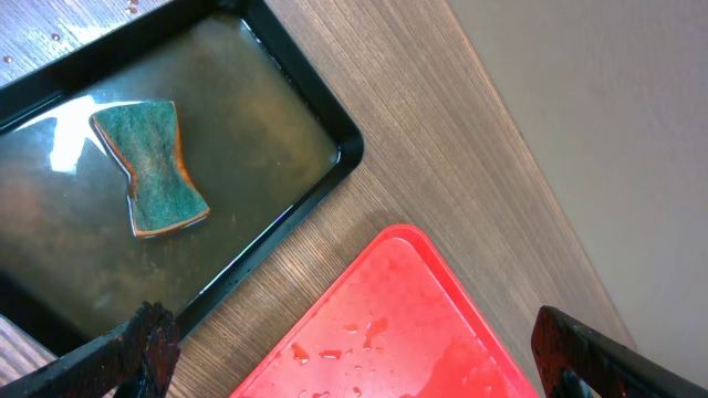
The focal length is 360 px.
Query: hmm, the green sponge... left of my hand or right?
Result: Left.
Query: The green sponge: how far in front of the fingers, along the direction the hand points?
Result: ~16.1 cm.
